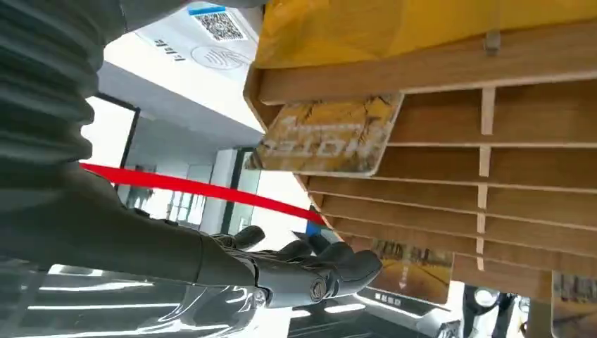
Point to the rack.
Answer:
(493, 176)

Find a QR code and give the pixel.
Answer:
(221,26)

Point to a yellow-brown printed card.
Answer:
[328, 137]

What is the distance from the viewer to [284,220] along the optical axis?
154.43 inches
